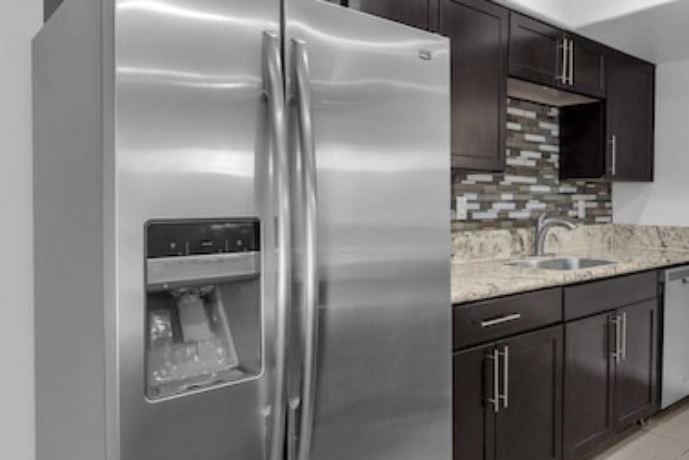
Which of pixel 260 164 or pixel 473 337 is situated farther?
pixel 473 337

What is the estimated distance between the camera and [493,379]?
2.14 meters

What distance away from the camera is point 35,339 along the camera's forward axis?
1.86m

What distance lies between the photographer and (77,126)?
4.34 feet

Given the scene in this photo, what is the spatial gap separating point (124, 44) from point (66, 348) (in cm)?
76

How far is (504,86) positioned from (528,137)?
2.48 ft

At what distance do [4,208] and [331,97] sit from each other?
3.72 ft

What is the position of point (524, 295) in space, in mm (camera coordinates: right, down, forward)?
(748, 269, 2264)

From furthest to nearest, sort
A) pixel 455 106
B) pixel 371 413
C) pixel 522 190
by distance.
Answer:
1. pixel 522 190
2. pixel 455 106
3. pixel 371 413

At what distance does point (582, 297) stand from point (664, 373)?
107 centimetres

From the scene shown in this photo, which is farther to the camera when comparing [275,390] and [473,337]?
[473,337]

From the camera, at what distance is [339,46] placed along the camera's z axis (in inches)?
54.0

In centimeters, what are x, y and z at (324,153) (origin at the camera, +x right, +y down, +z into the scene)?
(-4, -18, 136)

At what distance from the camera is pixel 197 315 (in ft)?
4.34

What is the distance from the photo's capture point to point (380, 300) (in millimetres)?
1471

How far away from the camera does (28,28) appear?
1.84 m

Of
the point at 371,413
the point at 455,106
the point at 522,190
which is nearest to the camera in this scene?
the point at 371,413

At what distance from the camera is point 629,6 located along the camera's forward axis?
8.84 feet

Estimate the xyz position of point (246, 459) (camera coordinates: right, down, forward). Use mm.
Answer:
(-201, 488, 1269)

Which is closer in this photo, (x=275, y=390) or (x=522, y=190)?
(x=275, y=390)

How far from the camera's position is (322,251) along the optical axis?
136 centimetres

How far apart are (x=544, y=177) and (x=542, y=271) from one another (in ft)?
3.58

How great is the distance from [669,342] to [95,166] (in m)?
3.20
